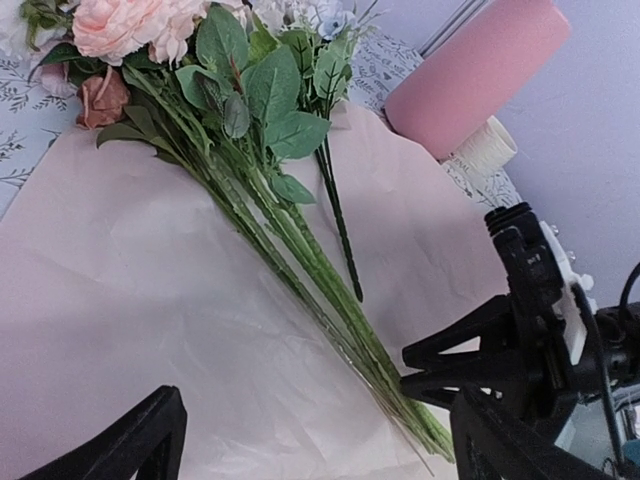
How far is the point at 169,20 from the point at 142,358 (centimeters)? -> 20.3 centimetres
Can you tell how far the point at 142,358 is from the camera (centimeters)? -> 16.4 centimetres
please estimate depth for the point at 97,19
(Unit: centimeters) -> 14.6 centimetres
Is the gap between the camera and the point at 430,461 smaller than 50 centimetres? (Y/N) -> Y
What's the distance to the point at 383,370 from the camera position (centimeters)? -> 23.4 centimetres
I want to know how far the point at 61,343 is from the camera. (Unit: centimeters) -> 14.2 centimetres
what is distance of the point at 167,48 to the camera
(Unit: centimeters) -> 18.6 centimetres
